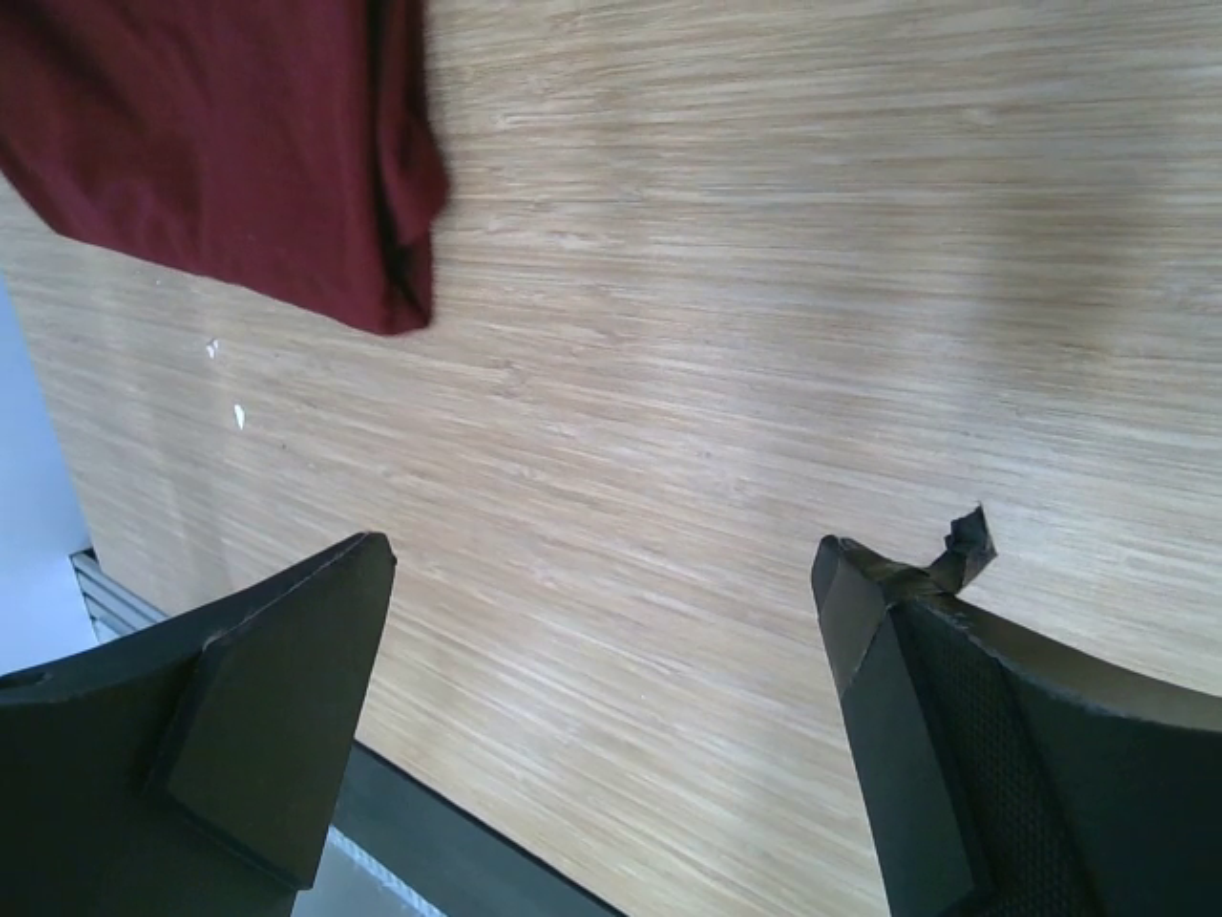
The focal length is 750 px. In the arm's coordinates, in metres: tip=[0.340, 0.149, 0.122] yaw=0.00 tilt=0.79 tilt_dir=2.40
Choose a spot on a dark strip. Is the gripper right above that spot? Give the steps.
Dark strip: at (459, 853)
Going straight down, the gripper lands at: (812, 415)
Gap right in the picture ≈ -0.198 m
Gap up in the picture ≈ -0.329 m
Picture right, in the arm's axes = (cos(yaw), sin(yaw)) = (cos(0.00), sin(0.00)) = (1.000, 0.000)
Picture up, in the arm's axes = (-sin(yaw), cos(yaw)) = (0.000, 1.000)
Move = gap right · picture right + gap up · picture up = -0.198 · (1.000, 0.000) + (-0.329) · (0.000, 1.000) = (-0.198, -0.329) m
New position = tip + move = (0.340, 0.149) + (-0.198, -0.329) = (0.142, -0.180) m
Distance to move = √((-0.198)² + (-0.329)²) = 0.384 m
Lined up (within 0.02 m)? 0.384 ≥ 0.02, so no
